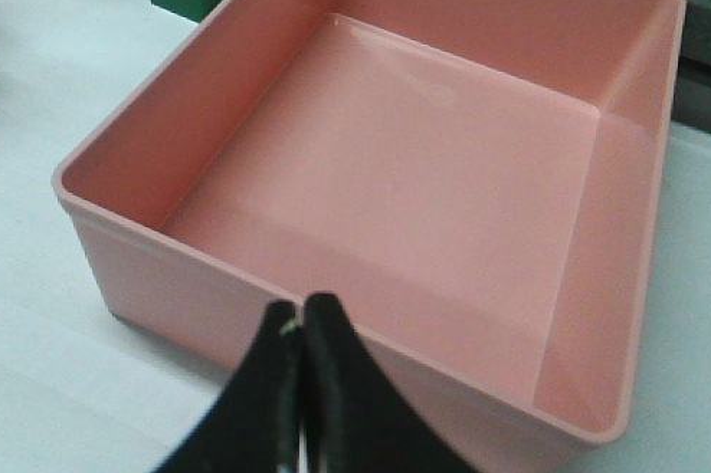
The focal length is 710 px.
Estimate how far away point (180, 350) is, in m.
0.357
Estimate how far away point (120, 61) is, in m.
0.496
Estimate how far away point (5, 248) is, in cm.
38.5
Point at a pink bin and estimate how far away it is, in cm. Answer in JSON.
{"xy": [413, 124], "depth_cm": 48.1}
